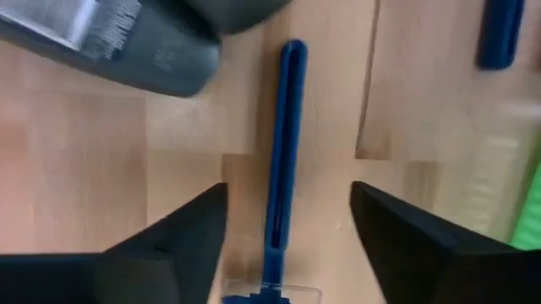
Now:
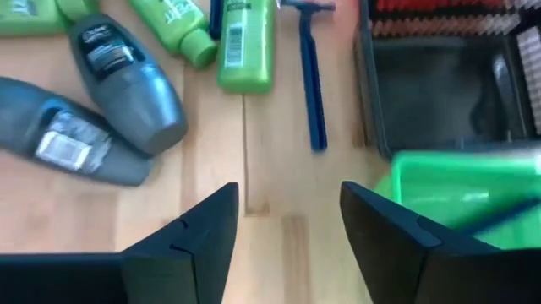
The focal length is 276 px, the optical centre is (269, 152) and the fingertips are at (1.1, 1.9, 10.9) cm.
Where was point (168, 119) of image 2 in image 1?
out of view
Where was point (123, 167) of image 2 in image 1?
[165, 53]
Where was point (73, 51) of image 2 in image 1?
out of view
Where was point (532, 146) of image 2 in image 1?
out of view
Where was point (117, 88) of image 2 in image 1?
out of view
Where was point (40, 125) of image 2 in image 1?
out of view
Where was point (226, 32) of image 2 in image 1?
out of view
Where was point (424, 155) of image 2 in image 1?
out of view
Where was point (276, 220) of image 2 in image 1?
[398, 166]
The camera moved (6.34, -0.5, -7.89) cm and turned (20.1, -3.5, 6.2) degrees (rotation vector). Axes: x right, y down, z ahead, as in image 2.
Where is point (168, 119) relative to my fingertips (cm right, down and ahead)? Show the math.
Match in image 1: out of view, so can't triangulate
Depth by eye ~ 15.7 cm
Right of the camera = (x - centre x) * depth / focal length = (168 - 269) * 15.7 / 276 = -5.7 cm
Down from the camera = (y - centre y) * depth / focal length = (119 - 152) * 15.7 / 276 = -1.9 cm
Offset = (right, down, depth) - fingertips = (-5.7, -1.9, 15.7) - (1.1, 1.9, 10.9) = (-6.8, -3.8, 4.8) cm
Would closing now pinch that exact spot? no
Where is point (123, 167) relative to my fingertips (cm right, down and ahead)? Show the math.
Match in image 1: (165, 53)
Lens distortion: small
Corrected for the turn = (165, 53) rotated by (-20.1, 3.5, -6.2) degrees = (185, 164)
Shift in x = 185 - 123 = 62 px
Pixels from centre = 185 - 269 = -84 px
Depth = (focal length * move right - pixels from centre * move ahead) / shift = (276 * 6.34 - (-84) * (-7.89)) / 62 = (1749.84 - 662.76) / 62 = 1087.08 / 62 = 17.5 cm
Right of the camera = (x - centre x) * depth / focal length = (123 - 269) * 17.5 / 276 = -9.3 cm
Down from the camera = (y - centre y) * depth / focal length = (167 - 152) * 17.5 / 276 = 1.0 cm
Offset = (right, down, depth) - fingertips = (-9.3, 1.0, 17.5) - (1.1, 1.9, 10.9) = (-10.4, -0.9, 6.6) cm
Would closing now pinch that exact spot? no
